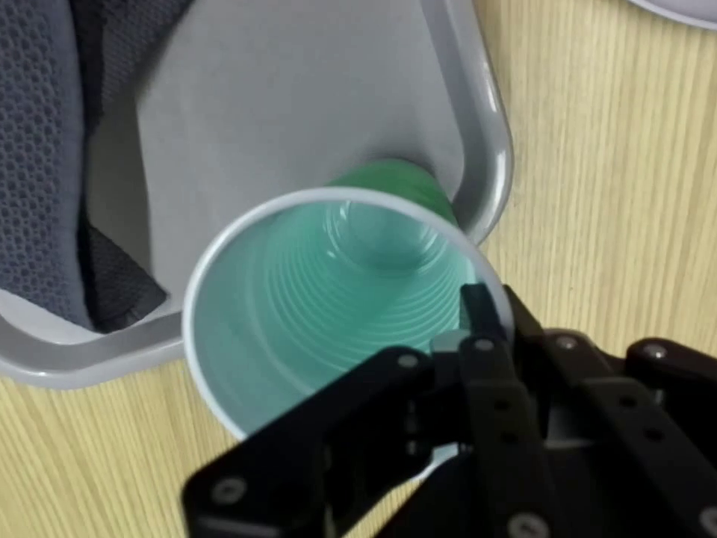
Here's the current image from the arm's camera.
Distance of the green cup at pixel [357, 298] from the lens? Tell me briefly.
It's roughly 24.1 centimeters from the lens.
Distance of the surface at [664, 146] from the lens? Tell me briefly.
It's roughly 25.1 centimeters from the lens.
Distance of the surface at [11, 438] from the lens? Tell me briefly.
It's roughly 35.5 centimeters from the lens.
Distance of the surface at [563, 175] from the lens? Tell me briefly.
It's roughly 26.0 centimeters from the lens.
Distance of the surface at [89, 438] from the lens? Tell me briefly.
It's roughly 35.1 centimeters from the lens.
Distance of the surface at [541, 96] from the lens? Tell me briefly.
It's roughly 24.6 centimeters from the lens.
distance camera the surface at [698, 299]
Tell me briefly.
Somewhere near 28.3 centimeters.
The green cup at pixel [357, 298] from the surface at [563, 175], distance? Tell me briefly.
Looks like 11.8 centimeters.
